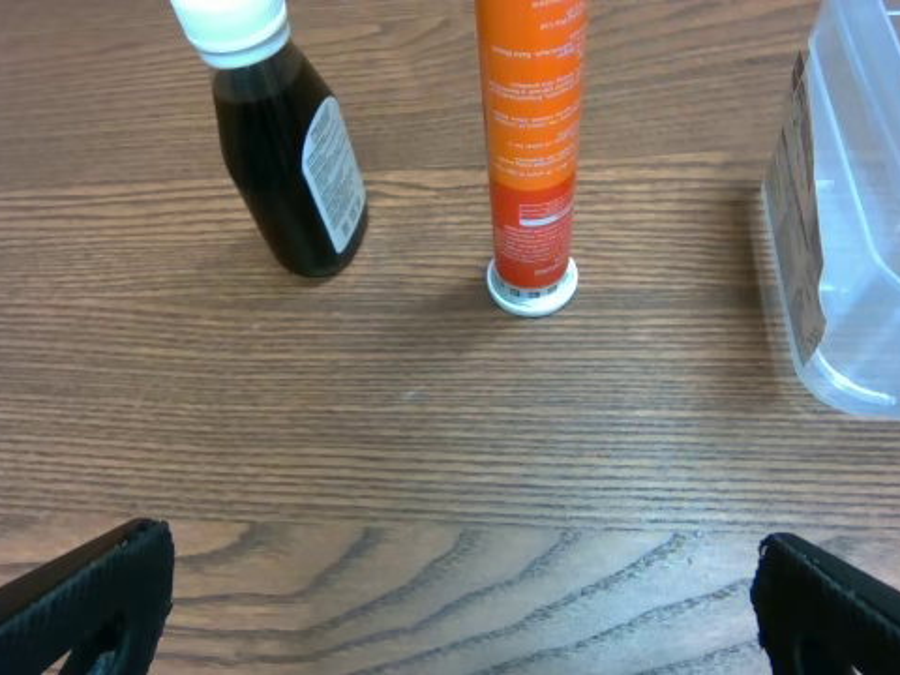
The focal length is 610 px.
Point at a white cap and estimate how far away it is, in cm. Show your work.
Position in the image: (210, 29)
Edge pixels: (186, 33), (287, 33)
Apparent span = 287 - 186 = 101 px
True span ≈ 2.8 cm
Distance = focal length · true span / apparent span = 610 · 2.8 / 101 = 16.9 cm
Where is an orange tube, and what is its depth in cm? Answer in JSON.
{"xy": [531, 30], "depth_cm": 13.7}
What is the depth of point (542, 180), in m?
0.176
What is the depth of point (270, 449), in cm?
21.1
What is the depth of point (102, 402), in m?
0.228
